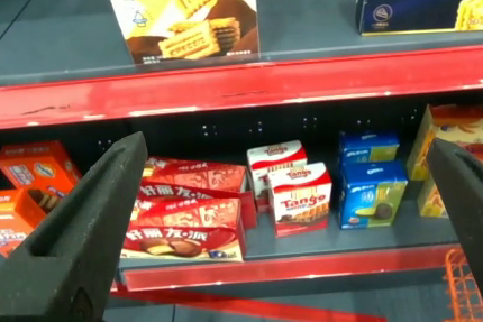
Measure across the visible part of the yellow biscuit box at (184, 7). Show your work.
Real size: about 11.2 cm
Edges: (113, 10), (257, 5)
Apparent size = sqrt((257 - 113)^2 + (10 - 5)^2) = 144 px
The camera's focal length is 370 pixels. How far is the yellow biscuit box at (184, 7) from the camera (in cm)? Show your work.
Depth = focal length * real size / apparent size = 370 * 11.2 / 144 = 28.8 cm
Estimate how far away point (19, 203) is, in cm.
54.0
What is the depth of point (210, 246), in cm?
59.2
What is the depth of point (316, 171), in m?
0.580
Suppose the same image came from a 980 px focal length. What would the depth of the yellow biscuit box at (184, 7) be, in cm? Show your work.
Depth = focal length * real size / apparent size = 980 * 11.2 / 144 = 76.2 cm
